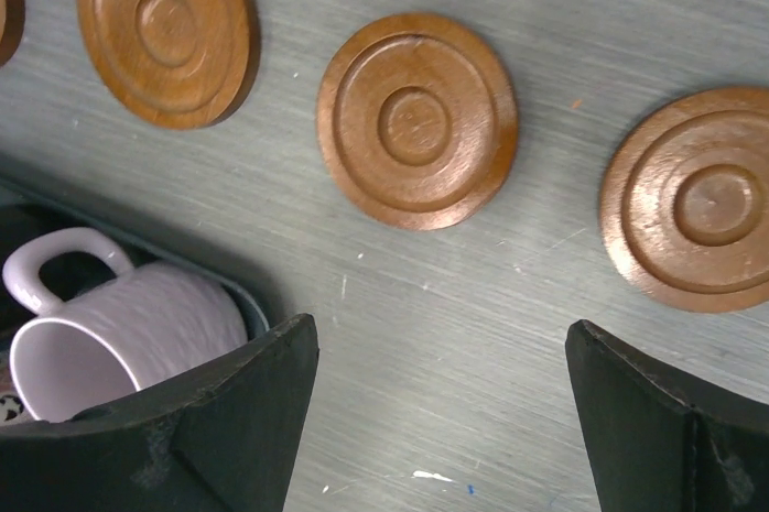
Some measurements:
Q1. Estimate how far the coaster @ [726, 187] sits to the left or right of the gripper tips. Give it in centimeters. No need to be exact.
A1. 14cm to the right.

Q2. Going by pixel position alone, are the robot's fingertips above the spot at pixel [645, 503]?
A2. Yes.

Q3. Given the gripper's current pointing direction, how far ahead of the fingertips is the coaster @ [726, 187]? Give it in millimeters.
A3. Roughly 93mm.

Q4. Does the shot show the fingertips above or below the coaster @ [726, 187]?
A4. Below.

